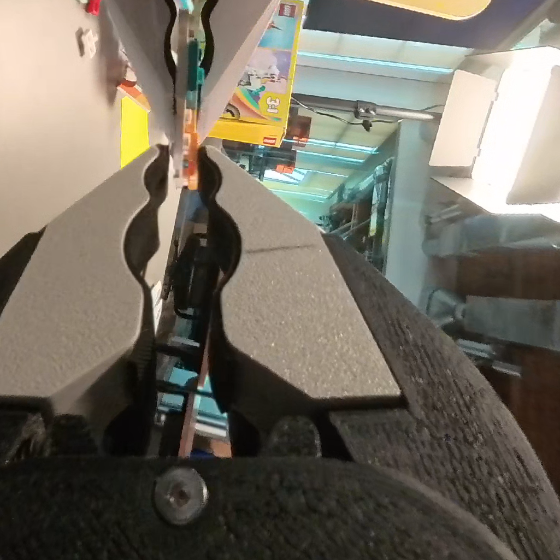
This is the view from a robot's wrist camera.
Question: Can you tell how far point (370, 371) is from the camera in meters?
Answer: 0.076 m

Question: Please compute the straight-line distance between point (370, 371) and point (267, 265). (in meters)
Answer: 0.027 m

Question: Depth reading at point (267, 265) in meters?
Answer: 0.090 m

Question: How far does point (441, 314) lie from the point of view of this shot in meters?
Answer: 5.062 m

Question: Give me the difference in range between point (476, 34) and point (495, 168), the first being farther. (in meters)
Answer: 1.384 m

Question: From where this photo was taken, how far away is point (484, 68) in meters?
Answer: 0.816 m

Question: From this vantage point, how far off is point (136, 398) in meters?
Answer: 0.080 m

